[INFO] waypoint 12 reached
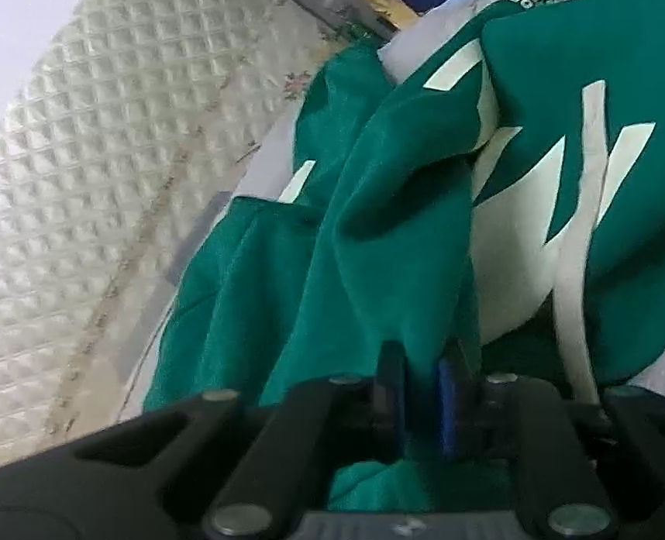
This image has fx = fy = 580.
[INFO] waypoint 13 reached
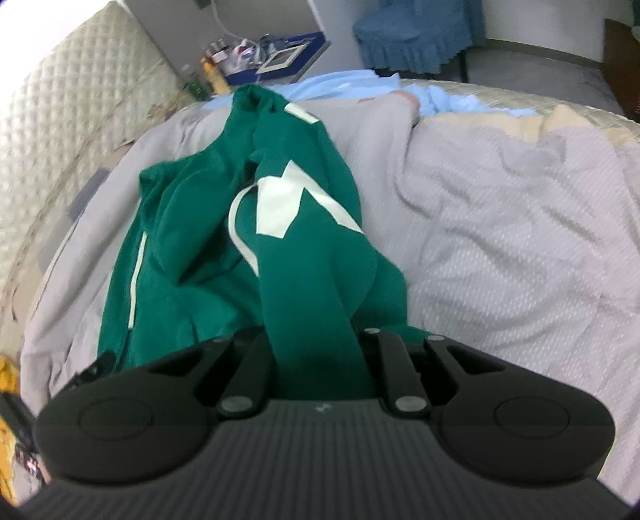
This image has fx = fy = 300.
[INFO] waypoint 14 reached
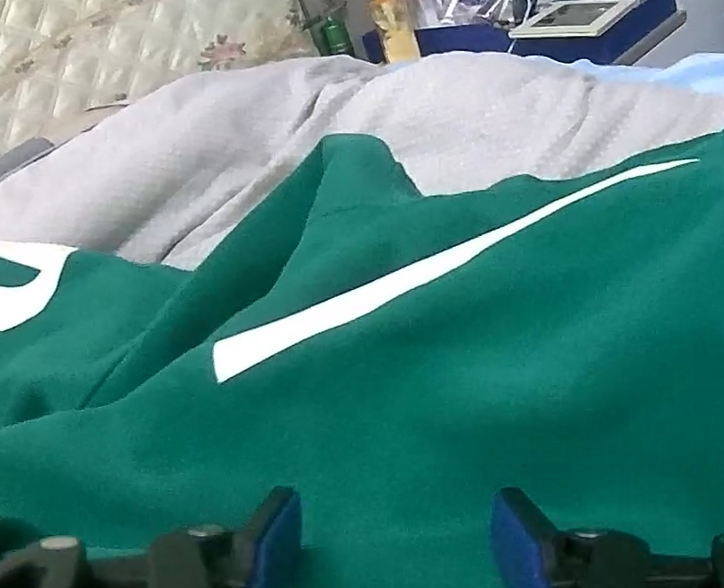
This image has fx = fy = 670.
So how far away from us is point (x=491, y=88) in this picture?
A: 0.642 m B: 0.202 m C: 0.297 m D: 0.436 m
D
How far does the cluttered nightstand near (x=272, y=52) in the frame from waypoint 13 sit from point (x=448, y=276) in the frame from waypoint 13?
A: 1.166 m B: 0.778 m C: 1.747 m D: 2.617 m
A
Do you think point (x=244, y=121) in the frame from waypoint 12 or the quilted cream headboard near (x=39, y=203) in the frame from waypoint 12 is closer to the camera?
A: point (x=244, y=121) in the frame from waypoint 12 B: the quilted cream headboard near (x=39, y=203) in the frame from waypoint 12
B
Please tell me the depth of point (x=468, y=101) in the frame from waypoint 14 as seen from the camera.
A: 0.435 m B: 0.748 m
A
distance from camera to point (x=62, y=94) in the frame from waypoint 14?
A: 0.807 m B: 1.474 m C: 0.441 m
A
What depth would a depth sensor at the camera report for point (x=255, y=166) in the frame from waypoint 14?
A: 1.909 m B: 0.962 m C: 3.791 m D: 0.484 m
D
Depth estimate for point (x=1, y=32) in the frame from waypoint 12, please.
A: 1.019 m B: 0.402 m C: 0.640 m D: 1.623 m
A
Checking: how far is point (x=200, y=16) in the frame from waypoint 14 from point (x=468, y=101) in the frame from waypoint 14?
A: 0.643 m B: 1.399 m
A
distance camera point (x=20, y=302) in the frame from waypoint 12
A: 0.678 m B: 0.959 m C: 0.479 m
B
